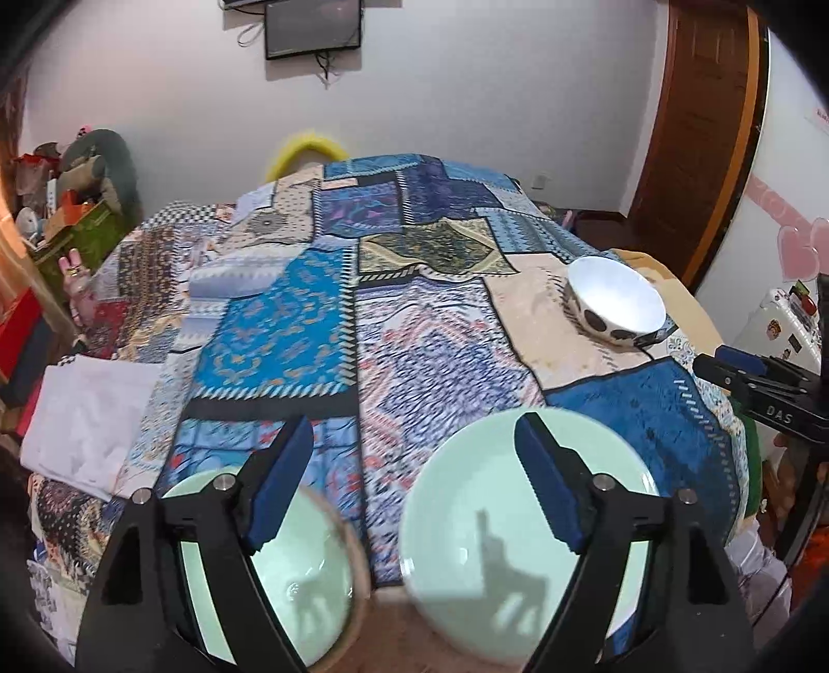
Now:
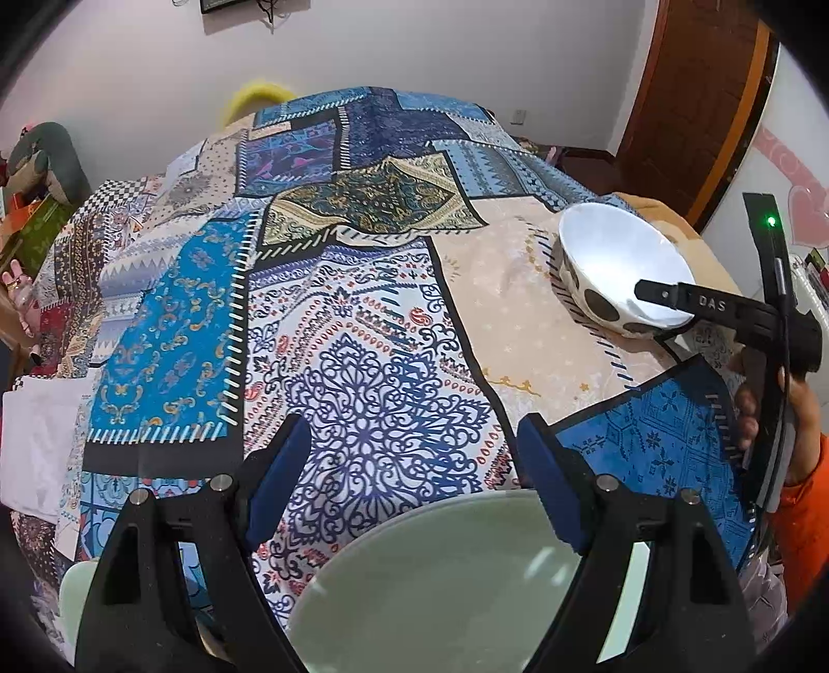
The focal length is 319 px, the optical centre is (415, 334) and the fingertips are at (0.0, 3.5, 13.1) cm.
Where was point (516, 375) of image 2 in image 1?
[542, 359]
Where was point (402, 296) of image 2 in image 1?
[469, 311]
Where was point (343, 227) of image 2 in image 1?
[423, 265]
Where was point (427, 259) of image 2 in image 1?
[483, 291]
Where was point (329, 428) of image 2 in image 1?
[430, 379]
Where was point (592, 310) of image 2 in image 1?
[589, 325]
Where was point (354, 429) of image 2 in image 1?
[448, 378]
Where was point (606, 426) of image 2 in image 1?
[600, 388]
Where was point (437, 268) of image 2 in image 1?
[489, 297]
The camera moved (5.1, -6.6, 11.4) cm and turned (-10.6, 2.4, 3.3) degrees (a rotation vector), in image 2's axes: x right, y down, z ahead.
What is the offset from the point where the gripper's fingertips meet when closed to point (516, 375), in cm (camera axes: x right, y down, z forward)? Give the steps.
Same point in image 1: (542, 359)
Lens distortion: small
Corrected for the turn = (542, 359) rotated by (10.6, -2.4, -3.3) degrees = (527, 293)
Shift in y = 293 − 375 = -82 px
Pixels from centre = 293 − 334 = -41 px
Depth = (focal length × move down − pixels from centre × move ahead) / shift = (319 × (-6.6) − (-41) × 11.4) / (-82) = (-2105.4 − (-467.4)) / (-82) = -1638 / (-82) = 20.0 cm
Right of the camera ≈ 6.6 cm
Down from the camera ≈ 2.7 cm
From the fingertips = (right, down, depth) − fingertips = (6.6, 2.7, 20.0) − (0.0, 3.5, 13.1) = (6.6, -0.8, 6.9) cm
Would closing now pinch that exact spot? no
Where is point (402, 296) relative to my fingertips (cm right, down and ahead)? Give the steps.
Same point in image 1: (469, 311)
Lens distortion: small
Corrected for the turn = (469, 311) rotated by (10.6, -2.4, -3.3) degrees = (454, 248)
Shift in x = 454 − 402 = 52 px
Pixels from centre = 454 − 415 = 39 px
Depth = (focal length × move right − pixels from centre × move ahead) / shift = (319 × 5.1 − 39 × 11.4) / 52 = (1626.9 − 444.6) / 52 = 1182.3 / 52 = 22.7 cm
Right of the camera = (x − centre x) × depth / focal length = (402 − 415) × 22.7 / 319 = -0.9 cm
Down from the camera = (y − centre y) × depth / focal length = (296 − 334) × 22.7 / 319 = -2.7 cm
From the fingertips = (right, down, depth) − fingertips = (-0.9, -2.7, 22.7) − (0.0, 3.5, 13.1) = (-0.9, -6.2, 9.6) cm
Would closing now pinch that exact spot? no
